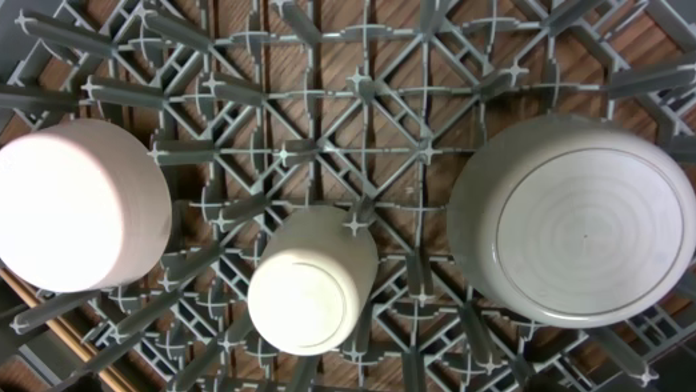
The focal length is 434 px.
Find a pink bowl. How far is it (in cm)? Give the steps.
Position in the image: (74, 207)
Edge pixels: (55, 126), (96, 289)
Size in the image = √((96 − 55)² + (289 − 126)²) = 168 px
True size ≈ 10.1 cm
Distance from the camera = focal length × true size / size in the image = 434 × 10.1 / 168 = 26.1 cm
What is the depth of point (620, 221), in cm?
19.9
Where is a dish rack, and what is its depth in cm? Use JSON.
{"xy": [420, 80], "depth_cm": 28.2}
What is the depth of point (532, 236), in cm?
20.8
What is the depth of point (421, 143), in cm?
28.5
